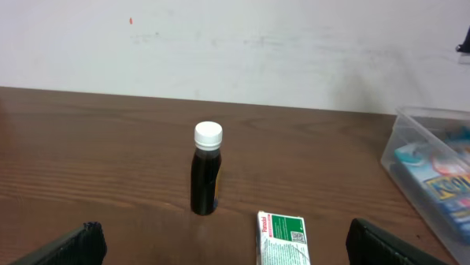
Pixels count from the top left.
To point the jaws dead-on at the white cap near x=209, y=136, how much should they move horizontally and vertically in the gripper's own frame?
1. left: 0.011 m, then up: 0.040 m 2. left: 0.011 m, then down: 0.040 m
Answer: 2
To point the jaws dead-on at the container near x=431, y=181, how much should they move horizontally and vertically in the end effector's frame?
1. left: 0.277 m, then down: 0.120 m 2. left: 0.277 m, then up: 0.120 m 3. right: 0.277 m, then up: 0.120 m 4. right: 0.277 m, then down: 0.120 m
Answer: 4
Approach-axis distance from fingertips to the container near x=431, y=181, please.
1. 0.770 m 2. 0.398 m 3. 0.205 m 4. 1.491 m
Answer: 3
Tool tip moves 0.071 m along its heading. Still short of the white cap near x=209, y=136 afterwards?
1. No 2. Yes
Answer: 2
